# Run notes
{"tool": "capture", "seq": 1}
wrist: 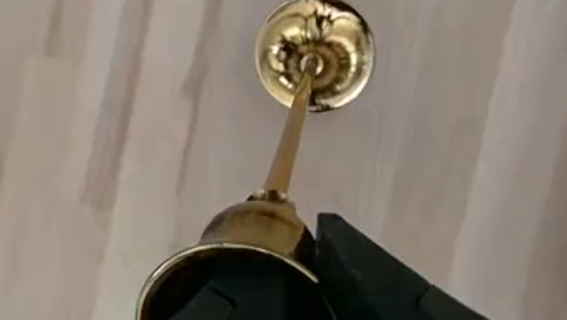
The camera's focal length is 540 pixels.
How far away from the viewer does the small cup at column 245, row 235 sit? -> 0.09 m
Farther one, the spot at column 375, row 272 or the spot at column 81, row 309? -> the spot at column 81, row 309
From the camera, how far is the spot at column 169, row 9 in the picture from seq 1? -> 0.38 m
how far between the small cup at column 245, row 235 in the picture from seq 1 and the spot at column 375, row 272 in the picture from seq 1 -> 0.02 m
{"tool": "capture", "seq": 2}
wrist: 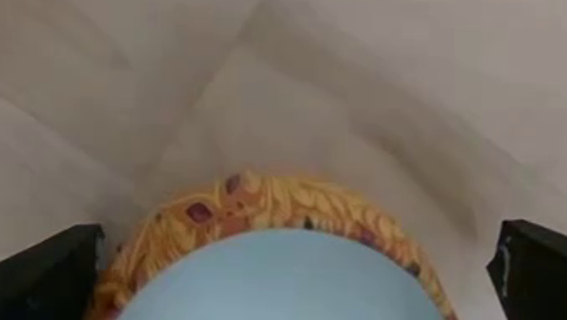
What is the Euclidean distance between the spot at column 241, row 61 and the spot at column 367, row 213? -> 0.04 m
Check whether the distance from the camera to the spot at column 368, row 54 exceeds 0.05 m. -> yes
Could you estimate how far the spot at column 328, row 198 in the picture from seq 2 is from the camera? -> 0.09 m
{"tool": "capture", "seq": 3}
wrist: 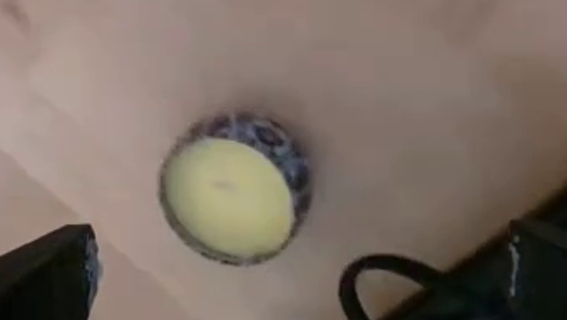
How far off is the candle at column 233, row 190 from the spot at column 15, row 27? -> 0.14 m
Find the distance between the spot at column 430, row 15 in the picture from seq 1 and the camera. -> 0.36 m
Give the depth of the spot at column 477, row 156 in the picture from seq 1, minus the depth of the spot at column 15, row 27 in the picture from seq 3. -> 0.11 m
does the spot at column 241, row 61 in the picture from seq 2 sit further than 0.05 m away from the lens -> yes
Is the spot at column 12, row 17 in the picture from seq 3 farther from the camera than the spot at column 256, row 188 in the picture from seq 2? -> yes
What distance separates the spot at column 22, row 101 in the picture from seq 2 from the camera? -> 0.10 m
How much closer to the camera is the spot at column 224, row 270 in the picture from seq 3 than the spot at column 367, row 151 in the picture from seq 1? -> 0.09 m
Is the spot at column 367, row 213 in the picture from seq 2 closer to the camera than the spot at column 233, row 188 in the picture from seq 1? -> yes
